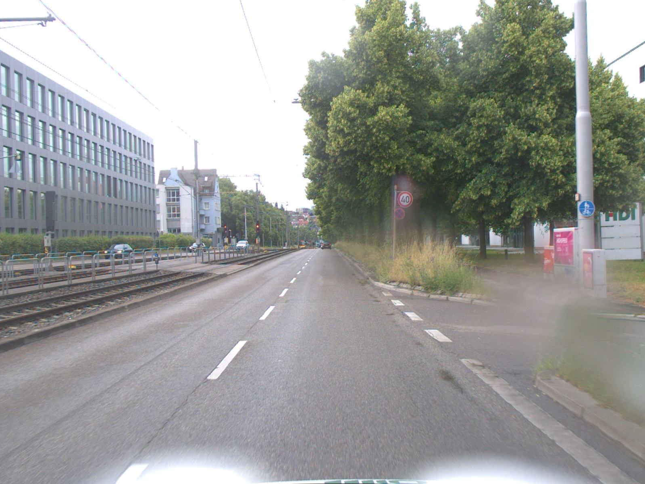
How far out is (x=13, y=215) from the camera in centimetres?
6092

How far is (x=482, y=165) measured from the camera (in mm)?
29497

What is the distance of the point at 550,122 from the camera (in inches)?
1118

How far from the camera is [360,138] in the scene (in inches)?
1081

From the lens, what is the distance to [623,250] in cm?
4469

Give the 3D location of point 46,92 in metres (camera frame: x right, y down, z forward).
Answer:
(-28.62, -14.78, 68.39)

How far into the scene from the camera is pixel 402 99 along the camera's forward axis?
2895 cm

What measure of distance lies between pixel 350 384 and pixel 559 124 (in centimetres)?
2512

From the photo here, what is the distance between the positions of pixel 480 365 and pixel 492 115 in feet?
72.1

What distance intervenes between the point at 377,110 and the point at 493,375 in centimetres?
2209

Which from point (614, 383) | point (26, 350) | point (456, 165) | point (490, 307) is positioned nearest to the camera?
point (614, 383)

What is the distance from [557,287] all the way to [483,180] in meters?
10.2

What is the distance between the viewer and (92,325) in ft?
40.6

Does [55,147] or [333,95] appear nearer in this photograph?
[333,95]

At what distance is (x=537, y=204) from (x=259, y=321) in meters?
18.2

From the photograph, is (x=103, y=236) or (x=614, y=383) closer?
(x=614, y=383)

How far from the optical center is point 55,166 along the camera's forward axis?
233ft

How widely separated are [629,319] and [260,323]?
7.71 meters

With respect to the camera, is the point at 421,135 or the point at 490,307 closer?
the point at 490,307

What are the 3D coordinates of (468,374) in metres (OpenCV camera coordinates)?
(1.77, 1.53, 7.86)

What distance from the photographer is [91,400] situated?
21.4 feet

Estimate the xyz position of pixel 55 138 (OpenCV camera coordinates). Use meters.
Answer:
(-28.68, -10.59, 70.85)

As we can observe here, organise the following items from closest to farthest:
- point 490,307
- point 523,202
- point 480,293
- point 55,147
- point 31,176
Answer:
1. point 490,307
2. point 480,293
3. point 523,202
4. point 31,176
5. point 55,147
